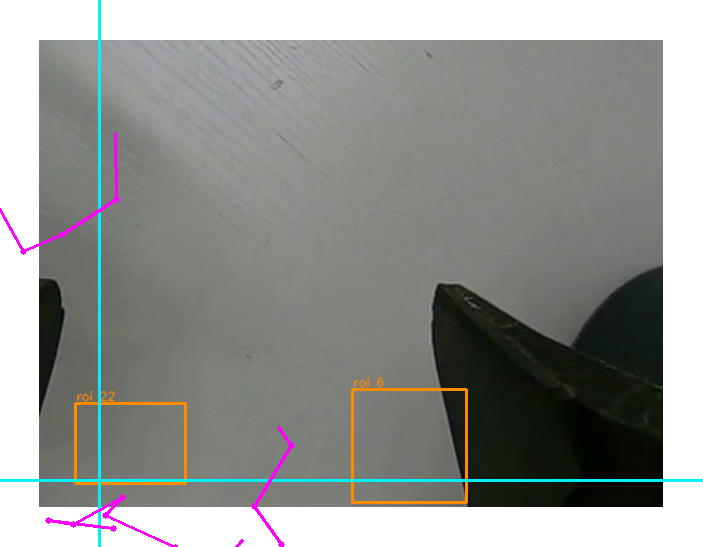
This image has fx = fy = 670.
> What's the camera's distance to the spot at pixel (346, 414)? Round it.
34 centimeters.
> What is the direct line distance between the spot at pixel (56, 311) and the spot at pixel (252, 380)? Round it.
17 centimeters.
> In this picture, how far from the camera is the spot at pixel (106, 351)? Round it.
27 centimeters.
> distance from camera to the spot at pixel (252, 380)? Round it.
31 centimeters.
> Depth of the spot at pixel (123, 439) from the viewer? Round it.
29 centimeters.
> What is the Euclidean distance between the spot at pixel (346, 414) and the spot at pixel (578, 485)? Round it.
26 centimeters.
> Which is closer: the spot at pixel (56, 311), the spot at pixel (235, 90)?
The spot at pixel (56, 311).
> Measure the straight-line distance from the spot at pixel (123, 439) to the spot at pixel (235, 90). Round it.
16 centimeters.
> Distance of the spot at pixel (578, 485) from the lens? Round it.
8 centimeters.
